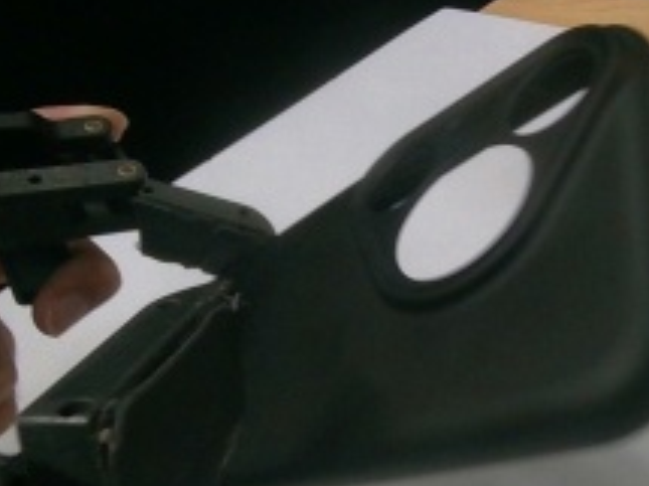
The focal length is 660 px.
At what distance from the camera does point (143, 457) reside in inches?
2.79

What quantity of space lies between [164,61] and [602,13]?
72.0 centimetres

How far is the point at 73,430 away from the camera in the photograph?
0.065 metres

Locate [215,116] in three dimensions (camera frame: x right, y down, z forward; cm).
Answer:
(-17.1, -20.5, 112.9)

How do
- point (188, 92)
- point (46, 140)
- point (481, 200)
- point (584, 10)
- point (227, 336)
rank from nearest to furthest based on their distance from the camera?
point (227, 336), point (46, 140), point (481, 200), point (584, 10), point (188, 92)

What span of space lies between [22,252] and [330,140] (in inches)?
11.78

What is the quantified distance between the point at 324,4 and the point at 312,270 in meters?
1.127

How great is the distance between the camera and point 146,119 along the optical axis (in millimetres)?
1063

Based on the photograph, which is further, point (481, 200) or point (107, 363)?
point (481, 200)

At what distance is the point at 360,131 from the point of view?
0.468 metres

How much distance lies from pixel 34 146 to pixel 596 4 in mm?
475

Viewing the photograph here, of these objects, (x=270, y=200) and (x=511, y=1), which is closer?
(x=270, y=200)

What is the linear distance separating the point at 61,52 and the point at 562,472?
0.933 m

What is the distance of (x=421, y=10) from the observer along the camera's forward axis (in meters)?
1.340

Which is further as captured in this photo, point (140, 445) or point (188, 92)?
point (188, 92)

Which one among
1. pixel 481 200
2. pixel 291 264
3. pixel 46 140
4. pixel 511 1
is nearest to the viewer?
pixel 291 264

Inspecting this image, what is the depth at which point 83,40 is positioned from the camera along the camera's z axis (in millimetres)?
984

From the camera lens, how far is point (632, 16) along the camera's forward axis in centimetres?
48.4

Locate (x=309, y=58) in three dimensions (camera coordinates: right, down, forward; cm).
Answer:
(-2.1, -32.7, 121.1)

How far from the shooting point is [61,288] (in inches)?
8.00

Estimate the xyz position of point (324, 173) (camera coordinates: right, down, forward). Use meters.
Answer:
(0.002, -0.045, 0.444)

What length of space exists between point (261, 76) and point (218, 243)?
100.9 cm

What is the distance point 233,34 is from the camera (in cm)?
111.2
